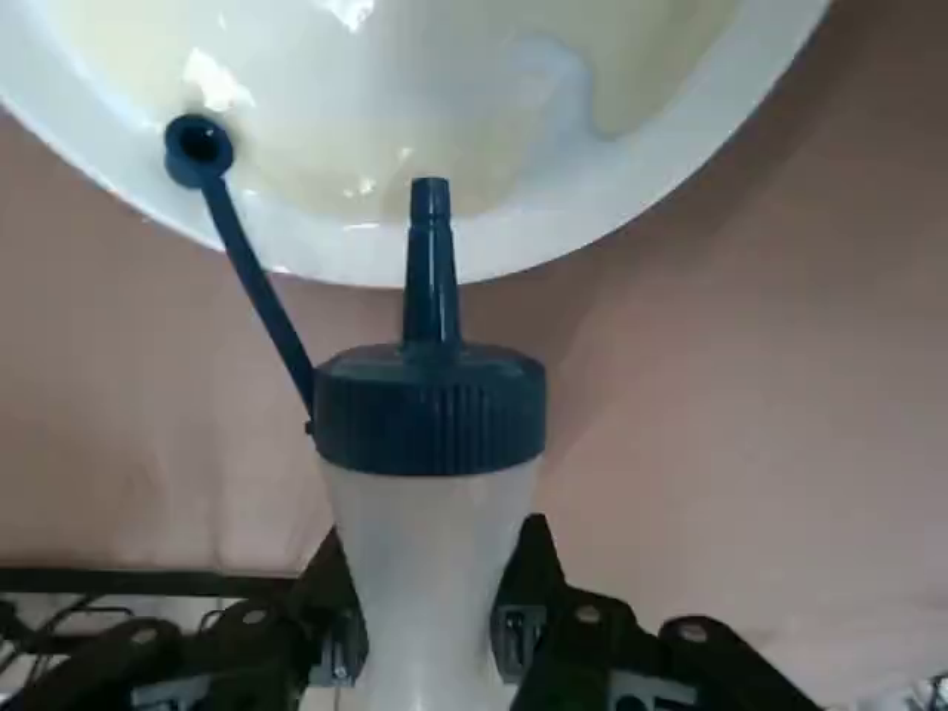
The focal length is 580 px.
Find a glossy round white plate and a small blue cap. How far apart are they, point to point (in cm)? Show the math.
Glossy round white plate: at (557, 132), depth ≈ 15.1 cm
Small blue cap: at (433, 403), depth ≈ 9.1 cm
Gap in the image plane ≈ 7.3 cm
Depth gap = 15.1 − 9.1 = 6.0 cm
Total distance = √(gap in the image plane² + depth gap²) = √(7.3² + 6.0²) = 9.4 cm
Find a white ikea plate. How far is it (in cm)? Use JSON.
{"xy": [571, 196], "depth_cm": 15.6}
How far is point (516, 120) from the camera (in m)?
0.151
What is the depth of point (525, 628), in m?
0.108
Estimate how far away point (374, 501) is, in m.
0.096
